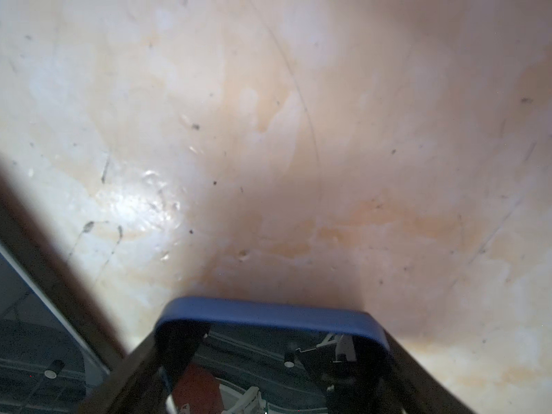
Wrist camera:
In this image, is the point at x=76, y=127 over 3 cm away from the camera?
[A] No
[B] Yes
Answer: [B] Yes
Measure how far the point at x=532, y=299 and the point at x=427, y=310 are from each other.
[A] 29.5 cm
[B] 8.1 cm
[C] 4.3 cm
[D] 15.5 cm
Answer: [C] 4.3 cm
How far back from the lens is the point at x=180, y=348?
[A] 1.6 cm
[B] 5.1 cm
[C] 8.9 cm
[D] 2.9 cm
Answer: [C] 8.9 cm
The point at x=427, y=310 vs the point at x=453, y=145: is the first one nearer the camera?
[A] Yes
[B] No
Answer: [B] No
